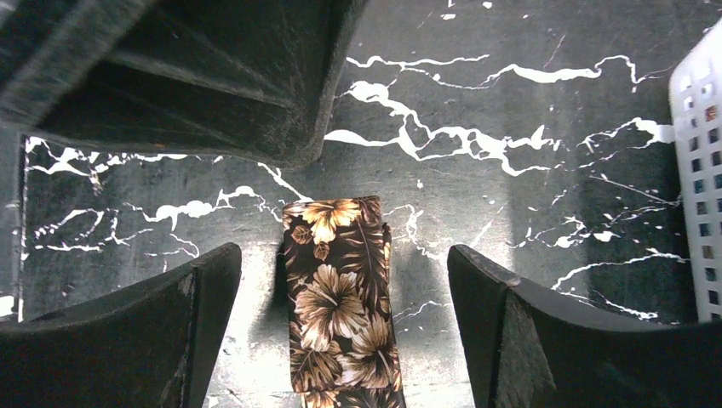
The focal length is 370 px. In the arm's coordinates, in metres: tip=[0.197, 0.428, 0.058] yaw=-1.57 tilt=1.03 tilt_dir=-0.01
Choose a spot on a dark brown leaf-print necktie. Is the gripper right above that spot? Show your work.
Dark brown leaf-print necktie: at (337, 237)
Going straight down, the gripper lands at: (342, 251)
Error right in the picture ~ -0.002 m
Error up in the picture ~ 0.006 m
Picture right, in the arm's axes = (cos(yaw), sin(yaw)) = (cos(-1.57), sin(-1.57)) = (0.001, -1.000)
Picture up, in the arm's axes = (-sin(yaw), cos(yaw)) = (1.000, 0.001)
Move = error right * picture right + error up * picture up = -0.002 * (0.001, -1.000) + 0.006 * (1.000, 0.001) = (0.006, 0.002) m
Target = tip + move = (0.197, 0.428) + (0.006, 0.002) = (0.203, 0.430) m
Distance to move = sqrt(0.006**2 + 0.002**2) = 0.006 m
Lined up (within 0.02 m)? 0.006 < 0.02, so yes
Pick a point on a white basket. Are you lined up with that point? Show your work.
White basket: at (696, 82)
Going straight down, the gripper lands at: (342, 251)
Error right in the picture ~ 0.173 m
Error up in the picture ~ 0.080 m
Picture right, in the arm's axes = (cos(yaw), sin(yaw)) = (cos(-1.57), sin(-1.57)) = (0.001, -1.000)
Picture up, in the arm's axes = (-sin(yaw), cos(yaw)) = (1.000, 0.001)
Move = error right * picture right + error up * picture up = 0.173 * (0.001, -1.000) + 0.080 * (1.000, 0.001) = (0.080, -0.173) m
Target = tip + move = (0.197, 0.428) + (0.080, -0.173) = (0.277, 0.255) m
Distance to move = sqrt(0.080**2 + (-0.173)**2) = 0.191 m
Lined up (within 0.02 m)? 0.191 >= 0.02, so no
